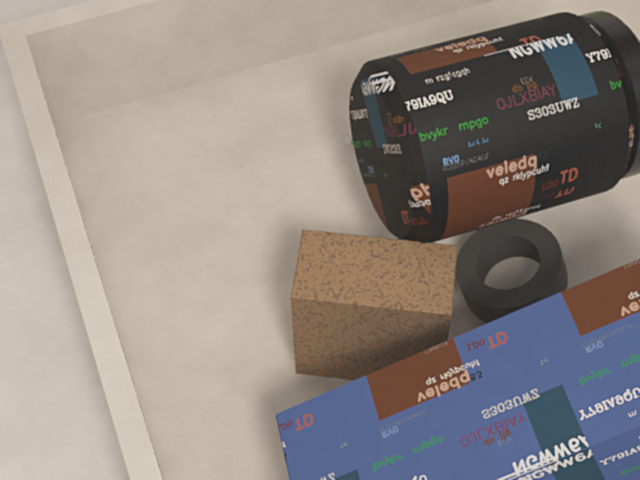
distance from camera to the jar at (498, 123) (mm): 505
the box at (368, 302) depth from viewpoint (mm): 513
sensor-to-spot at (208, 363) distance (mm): 581
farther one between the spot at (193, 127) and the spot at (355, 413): spot at (193, 127)
